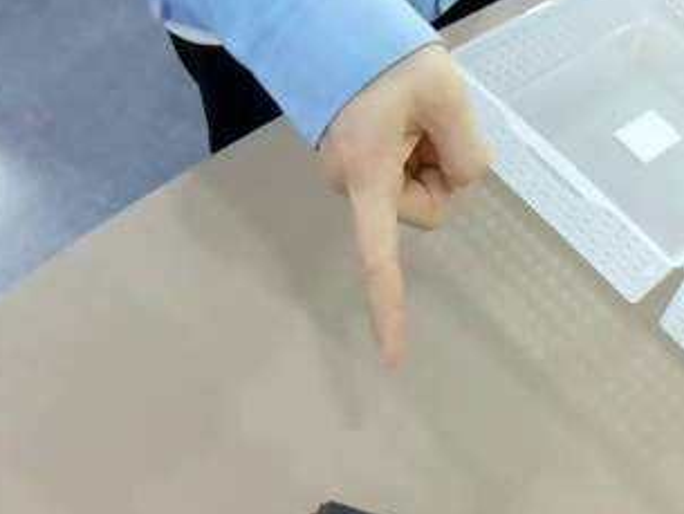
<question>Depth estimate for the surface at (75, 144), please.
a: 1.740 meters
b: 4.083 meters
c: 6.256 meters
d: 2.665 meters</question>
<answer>a</answer>
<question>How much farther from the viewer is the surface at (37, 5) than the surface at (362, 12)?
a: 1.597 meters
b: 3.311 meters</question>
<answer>a</answer>
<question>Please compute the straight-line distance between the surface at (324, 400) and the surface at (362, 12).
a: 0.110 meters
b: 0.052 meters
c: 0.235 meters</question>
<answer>c</answer>
